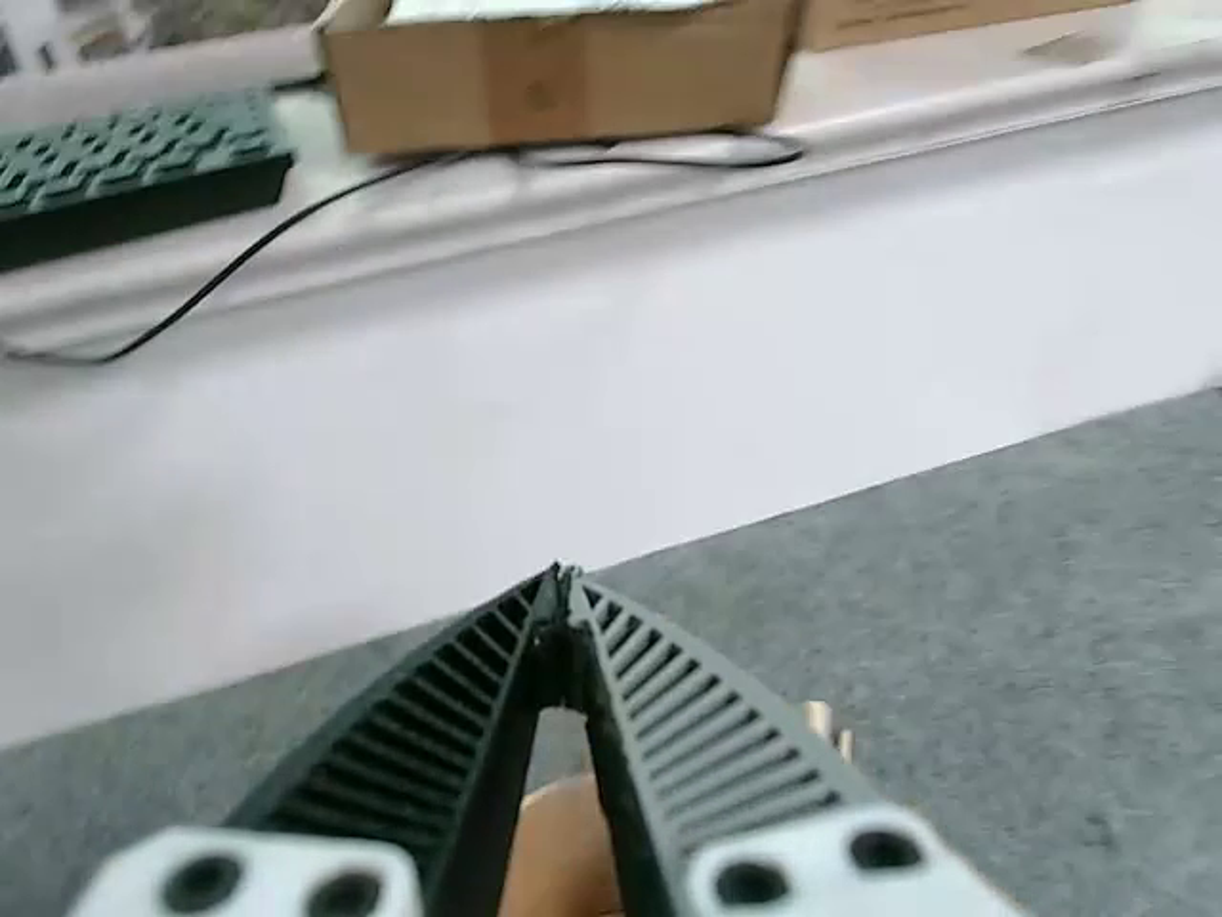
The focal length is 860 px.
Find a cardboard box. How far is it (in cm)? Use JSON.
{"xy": [556, 79], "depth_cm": 33.4}
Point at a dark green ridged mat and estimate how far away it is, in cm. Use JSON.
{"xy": [134, 161], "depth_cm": 34.3}
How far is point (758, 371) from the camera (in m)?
0.48
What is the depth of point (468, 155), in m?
0.36
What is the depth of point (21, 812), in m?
0.46
